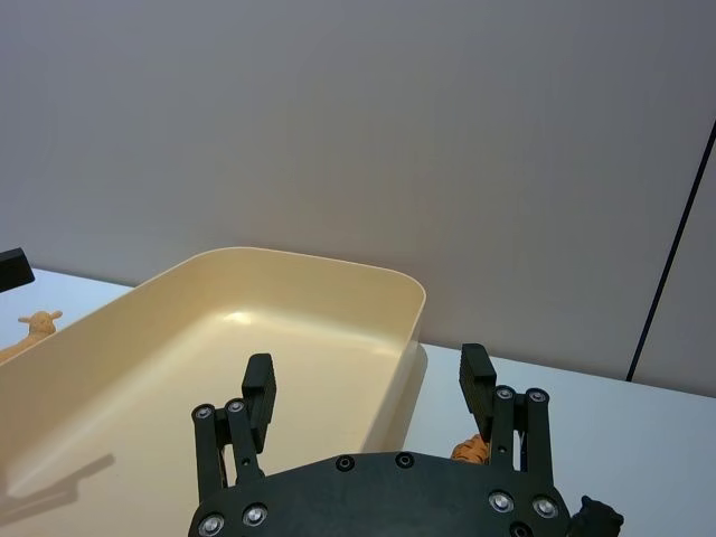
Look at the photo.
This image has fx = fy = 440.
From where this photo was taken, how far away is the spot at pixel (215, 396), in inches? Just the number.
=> 15.0
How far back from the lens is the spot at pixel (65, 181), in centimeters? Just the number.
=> 51.6
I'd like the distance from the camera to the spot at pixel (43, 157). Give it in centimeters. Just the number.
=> 51.0
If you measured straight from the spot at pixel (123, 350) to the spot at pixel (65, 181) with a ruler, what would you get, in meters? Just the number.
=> 0.261
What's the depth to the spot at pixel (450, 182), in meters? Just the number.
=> 0.400
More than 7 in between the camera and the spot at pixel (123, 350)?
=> yes
